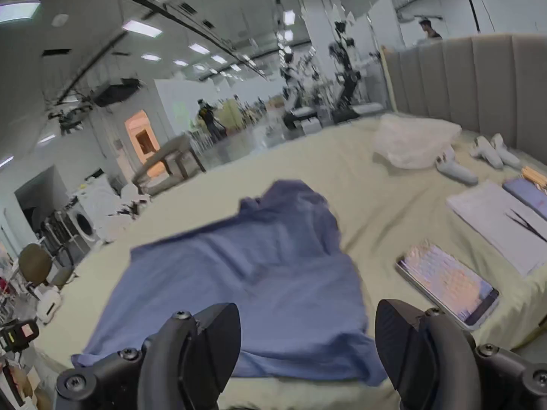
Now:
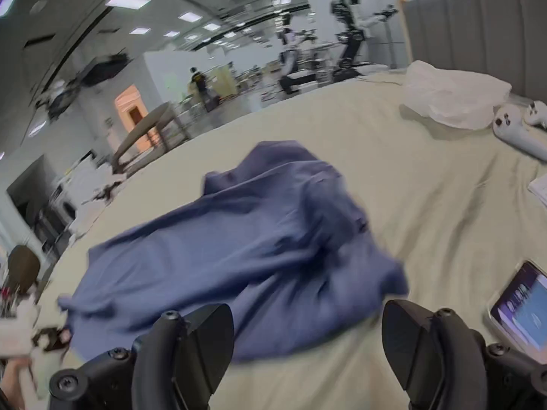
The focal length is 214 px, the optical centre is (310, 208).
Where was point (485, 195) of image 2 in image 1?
[409, 207]
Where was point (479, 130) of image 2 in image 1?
[425, 168]
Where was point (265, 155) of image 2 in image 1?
[280, 188]
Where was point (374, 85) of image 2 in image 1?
[359, 131]
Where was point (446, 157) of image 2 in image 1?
[392, 187]
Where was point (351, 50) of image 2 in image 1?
[348, 90]
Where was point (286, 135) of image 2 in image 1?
[291, 173]
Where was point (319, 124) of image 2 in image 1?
[315, 165]
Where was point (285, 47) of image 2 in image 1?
[288, 83]
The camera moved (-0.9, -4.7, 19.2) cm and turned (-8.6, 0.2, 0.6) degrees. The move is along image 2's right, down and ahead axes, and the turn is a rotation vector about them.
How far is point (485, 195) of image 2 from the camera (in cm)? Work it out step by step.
In image 1: (409, 207)
Lens distortion: too large to triangulate
Estimated depth ≈ 19.1 cm
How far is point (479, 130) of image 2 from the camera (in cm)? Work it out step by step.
In image 1: (425, 168)
Lens distortion: too large to triangulate
Estimated depth ≈ 28.6 cm
